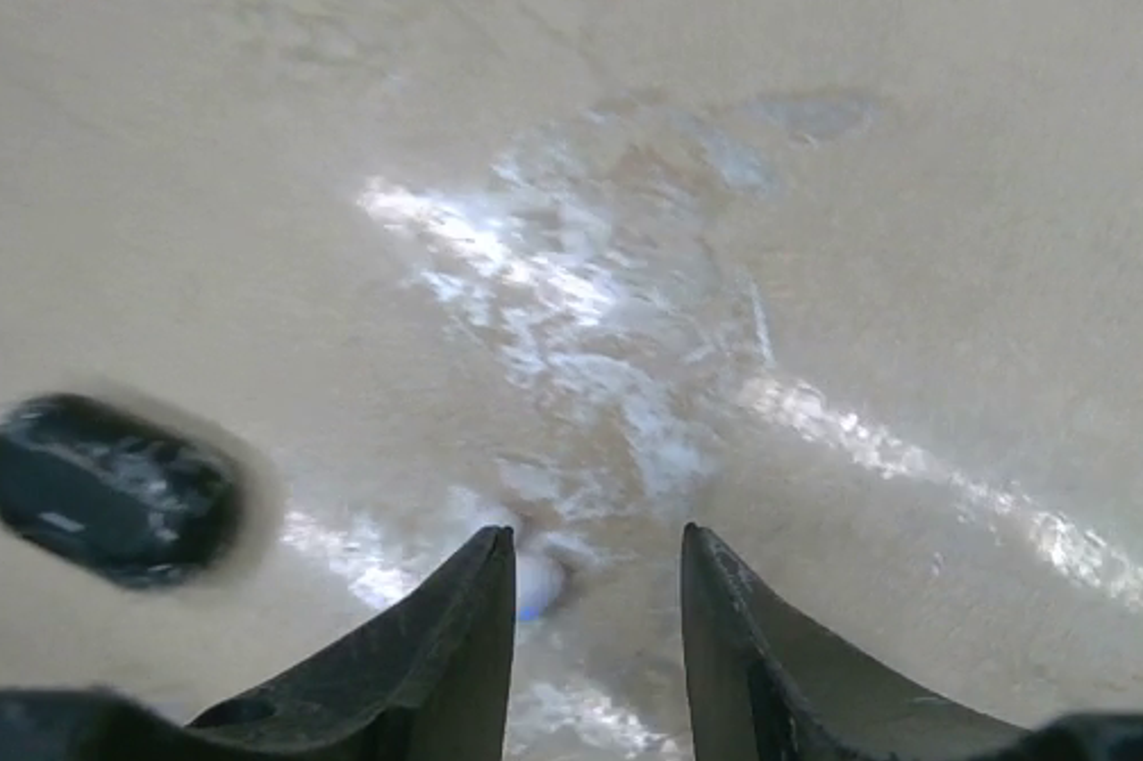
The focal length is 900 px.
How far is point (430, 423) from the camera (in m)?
0.22
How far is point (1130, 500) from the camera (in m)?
0.20
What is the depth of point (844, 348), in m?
0.21
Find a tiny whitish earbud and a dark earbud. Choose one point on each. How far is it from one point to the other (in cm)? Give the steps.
Tiny whitish earbud: pixel (539, 591), depth: about 21.5 cm
Dark earbud: pixel (107, 489), depth: about 20.9 cm
Offset across the image: about 10.4 cm
Depth offset = 21.5 - 20.9 = 0.6 cm
Distance = sqrt(offset across the image^2 + depth offset^2) = sqrt(10.4^2 + 0.6^2) = 10.4 cm
